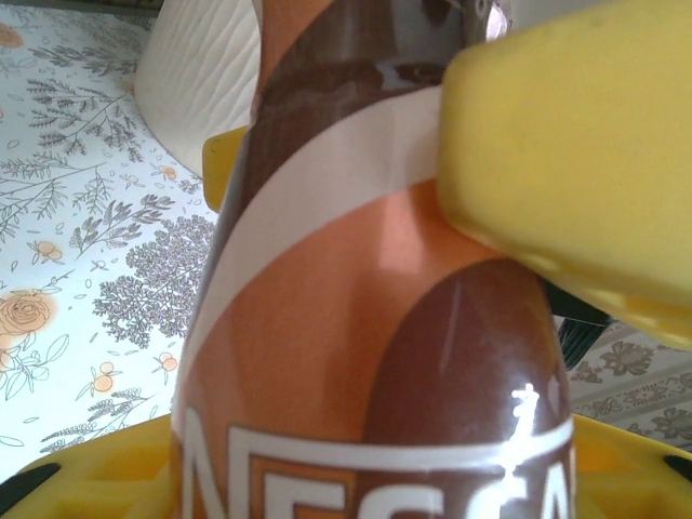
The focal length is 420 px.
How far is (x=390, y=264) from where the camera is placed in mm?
54

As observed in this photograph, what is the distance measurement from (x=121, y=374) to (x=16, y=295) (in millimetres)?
83

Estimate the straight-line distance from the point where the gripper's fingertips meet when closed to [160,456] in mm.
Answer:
42

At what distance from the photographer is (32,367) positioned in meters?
0.258

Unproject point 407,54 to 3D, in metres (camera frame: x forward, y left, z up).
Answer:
(0.060, -0.008, 0.030)

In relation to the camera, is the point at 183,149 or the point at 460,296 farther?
the point at 183,149

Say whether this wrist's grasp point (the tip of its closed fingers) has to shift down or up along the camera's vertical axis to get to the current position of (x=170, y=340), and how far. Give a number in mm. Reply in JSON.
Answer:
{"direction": "down", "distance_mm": 28}

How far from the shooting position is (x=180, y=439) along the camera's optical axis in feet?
0.194

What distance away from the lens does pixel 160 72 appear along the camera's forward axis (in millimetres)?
397

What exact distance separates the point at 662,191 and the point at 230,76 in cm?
38.2

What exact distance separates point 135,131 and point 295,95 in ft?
1.373

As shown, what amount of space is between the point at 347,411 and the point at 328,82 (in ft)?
0.147

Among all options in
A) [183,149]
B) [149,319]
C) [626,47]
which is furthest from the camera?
[183,149]

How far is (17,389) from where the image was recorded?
0.812 ft

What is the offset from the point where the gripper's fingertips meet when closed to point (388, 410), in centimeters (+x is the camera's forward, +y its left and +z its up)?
(-4.3, -0.3, 1.6)

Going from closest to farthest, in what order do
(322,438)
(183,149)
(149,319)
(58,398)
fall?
(322,438) → (58,398) → (149,319) → (183,149)

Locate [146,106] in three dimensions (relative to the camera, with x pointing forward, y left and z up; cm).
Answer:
(42.2, 20.5, 15.5)

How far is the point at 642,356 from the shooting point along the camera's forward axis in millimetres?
609

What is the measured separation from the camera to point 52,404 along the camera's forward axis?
0.835ft

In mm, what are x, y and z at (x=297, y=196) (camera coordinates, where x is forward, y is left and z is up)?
(58, 7, 9)

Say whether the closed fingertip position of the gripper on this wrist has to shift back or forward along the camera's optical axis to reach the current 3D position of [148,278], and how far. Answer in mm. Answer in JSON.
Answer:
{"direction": "forward", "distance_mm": 248}

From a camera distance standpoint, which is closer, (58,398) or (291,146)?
(291,146)

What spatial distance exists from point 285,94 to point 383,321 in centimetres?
3.7

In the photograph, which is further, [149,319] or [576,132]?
[149,319]

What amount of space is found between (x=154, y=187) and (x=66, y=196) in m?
0.077

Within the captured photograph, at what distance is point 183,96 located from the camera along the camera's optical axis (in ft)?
1.274

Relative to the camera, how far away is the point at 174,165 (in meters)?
0.426
